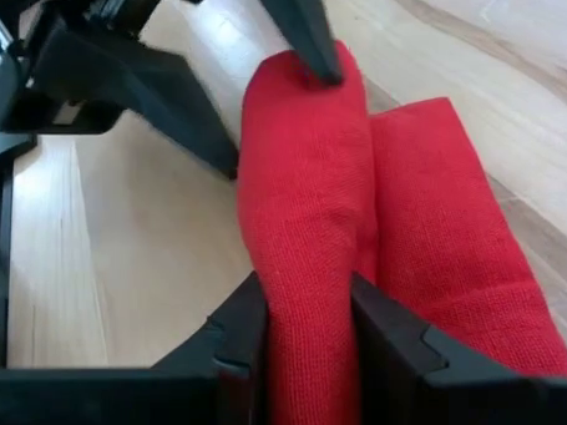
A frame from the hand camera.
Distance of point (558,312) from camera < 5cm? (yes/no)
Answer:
No
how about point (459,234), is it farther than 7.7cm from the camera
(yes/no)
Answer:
Yes
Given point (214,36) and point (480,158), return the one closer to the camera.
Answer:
Point (480,158)
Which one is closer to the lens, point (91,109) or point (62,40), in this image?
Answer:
Point (62,40)
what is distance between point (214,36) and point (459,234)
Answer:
16.6cm
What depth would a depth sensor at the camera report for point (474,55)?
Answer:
15.1cm
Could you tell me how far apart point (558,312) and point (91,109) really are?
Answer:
18.3cm
